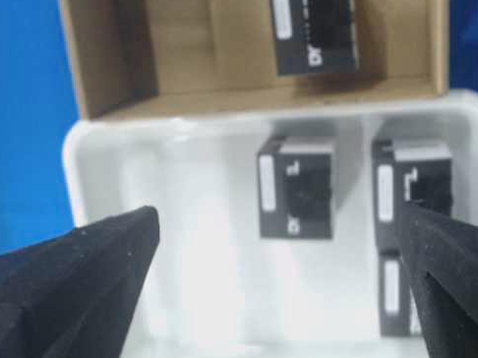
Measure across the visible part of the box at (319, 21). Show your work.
True size ≈ 4.4 cm
Endpoints: (274, 26), (352, 18)
Size in the image = √((352 - 274)² + (26 - 18)²) = 78 px
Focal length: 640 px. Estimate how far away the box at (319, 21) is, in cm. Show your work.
Depth = focal length × true size / size in the image = 640 × 4.4 / 78 = 36.1 cm
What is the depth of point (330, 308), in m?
0.481
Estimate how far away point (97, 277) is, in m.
0.117
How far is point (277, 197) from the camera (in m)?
0.400
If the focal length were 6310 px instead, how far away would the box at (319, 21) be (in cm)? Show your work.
Depth = focal length × true size / size in the image = 6310 × 4.4 / 78 = 355.9 cm
